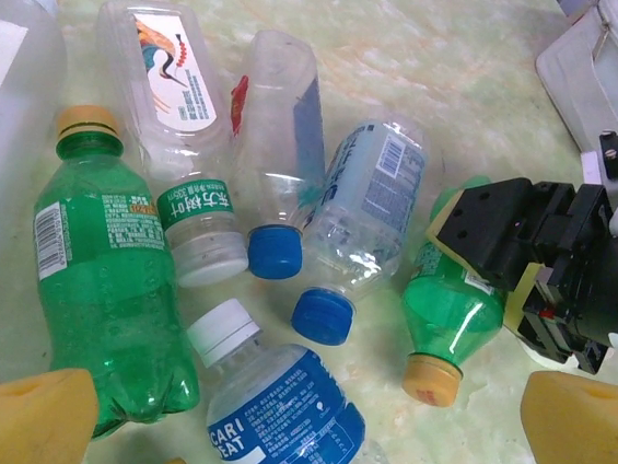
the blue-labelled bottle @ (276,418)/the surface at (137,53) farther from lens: surface at (137,53)
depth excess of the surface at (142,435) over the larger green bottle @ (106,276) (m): 0.032
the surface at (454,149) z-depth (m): 0.396
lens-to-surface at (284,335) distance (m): 0.258
